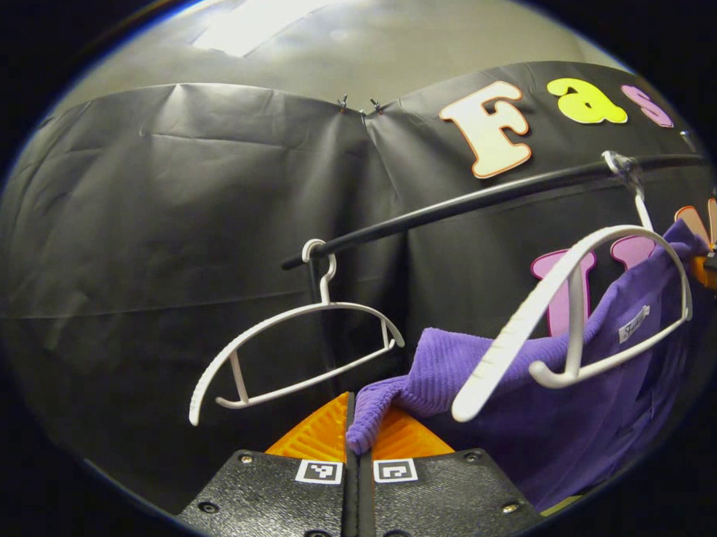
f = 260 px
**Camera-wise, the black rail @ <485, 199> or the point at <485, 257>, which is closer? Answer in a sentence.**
In the comparison between the black rail @ <485, 199> and the point at <485, 257>, the closer to the camera is the black rail @ <485, 199>.

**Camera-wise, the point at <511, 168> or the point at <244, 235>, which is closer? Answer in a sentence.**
In the comparison between the point at <511, 168> and the point at <244, 235>, the closer to the camera is the point at <244, 235>.

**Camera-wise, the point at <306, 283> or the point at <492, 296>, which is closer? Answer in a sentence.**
In the comparison between the point at <306, 283> and the point at <492, 296>, the closer to the camera is the point at <306, 283>.

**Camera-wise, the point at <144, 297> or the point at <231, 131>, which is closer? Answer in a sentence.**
In the comparison between the point at <144, 297> and the point at <231, 131>, the closer to the camera is the point at <144, 297>.

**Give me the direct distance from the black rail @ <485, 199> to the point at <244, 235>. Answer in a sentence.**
The point at <244, 235> lies at a distance from the black rail @ <485, 199> of about 0.363 meters.

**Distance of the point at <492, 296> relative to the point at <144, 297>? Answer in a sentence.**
Measured in 3D, the distance from the point at <144, 297> to the point at <492, 296> is 0.664 meters.

